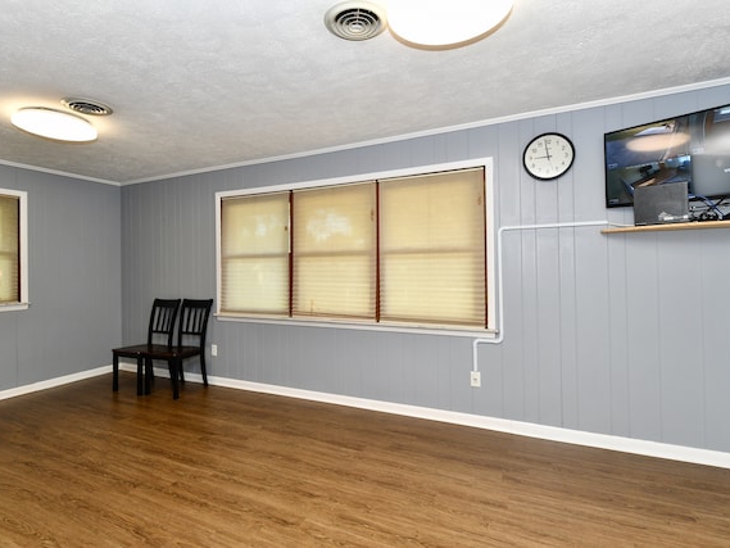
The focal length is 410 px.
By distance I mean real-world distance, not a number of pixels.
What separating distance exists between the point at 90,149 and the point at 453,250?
3.38 m

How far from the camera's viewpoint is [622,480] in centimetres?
244

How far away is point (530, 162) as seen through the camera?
306 cm

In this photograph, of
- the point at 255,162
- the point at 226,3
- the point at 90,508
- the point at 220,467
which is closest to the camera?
the point at 226,3

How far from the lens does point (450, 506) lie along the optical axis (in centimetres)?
219

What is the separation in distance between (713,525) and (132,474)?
3153mm

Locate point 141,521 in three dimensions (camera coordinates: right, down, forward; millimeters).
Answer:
(-1117, 1239, 2032)

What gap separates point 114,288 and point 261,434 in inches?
125

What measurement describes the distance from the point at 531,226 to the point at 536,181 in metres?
0.33

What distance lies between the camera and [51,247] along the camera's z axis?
4399 millimetres

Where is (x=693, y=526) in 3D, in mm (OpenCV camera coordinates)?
(1589, 1224, 2021)

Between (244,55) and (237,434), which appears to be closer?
(244,55)

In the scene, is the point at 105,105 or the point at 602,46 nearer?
the point at 602,46

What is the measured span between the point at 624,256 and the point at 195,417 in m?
3.52

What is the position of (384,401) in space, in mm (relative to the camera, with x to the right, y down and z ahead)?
(168, 1117, 3613)

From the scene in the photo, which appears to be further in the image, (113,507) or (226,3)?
(113,507)

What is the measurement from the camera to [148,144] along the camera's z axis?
3575mm

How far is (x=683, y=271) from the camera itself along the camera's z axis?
267 cm

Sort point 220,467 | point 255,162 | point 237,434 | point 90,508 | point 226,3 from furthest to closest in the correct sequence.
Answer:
point 255,162, point 237,434, point 220,467, point 90,508, point 226,3

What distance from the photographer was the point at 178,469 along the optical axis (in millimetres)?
2558

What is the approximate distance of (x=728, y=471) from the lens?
2.53 meters

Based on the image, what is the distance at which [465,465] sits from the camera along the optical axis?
2.63 m

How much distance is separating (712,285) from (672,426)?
3.08 ft
